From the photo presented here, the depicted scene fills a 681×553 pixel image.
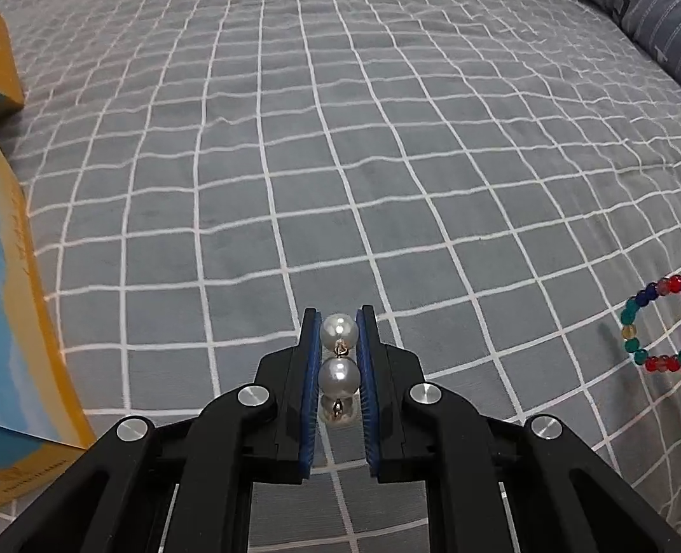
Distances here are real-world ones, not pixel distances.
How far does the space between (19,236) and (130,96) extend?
0.588ft

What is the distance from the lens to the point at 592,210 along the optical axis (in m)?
0.255

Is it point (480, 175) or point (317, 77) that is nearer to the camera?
point (480, 175)

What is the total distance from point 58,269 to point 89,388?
8.5 centimetres

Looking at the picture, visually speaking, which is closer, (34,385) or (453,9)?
(34,385)

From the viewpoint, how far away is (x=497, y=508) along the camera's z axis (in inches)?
1.97

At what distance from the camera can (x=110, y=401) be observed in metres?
0.174

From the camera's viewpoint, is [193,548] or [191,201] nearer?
[193,548]

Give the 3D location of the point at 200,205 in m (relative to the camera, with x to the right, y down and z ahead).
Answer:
(-0.090, -0.044, 0.238)

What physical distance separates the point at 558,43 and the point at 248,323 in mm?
551

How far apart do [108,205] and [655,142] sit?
1.711ft

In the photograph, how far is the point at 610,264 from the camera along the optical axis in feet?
0.764

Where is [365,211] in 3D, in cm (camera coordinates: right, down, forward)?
(1.5, -4.0, 24.0)

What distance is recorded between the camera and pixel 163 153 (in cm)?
26.1

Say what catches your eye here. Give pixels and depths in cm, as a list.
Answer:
- grey checked bedcover (340, 98): 30.3 cm

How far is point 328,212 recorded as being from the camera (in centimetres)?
23.9

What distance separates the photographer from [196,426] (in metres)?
0.067

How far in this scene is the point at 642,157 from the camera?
0.292 metres
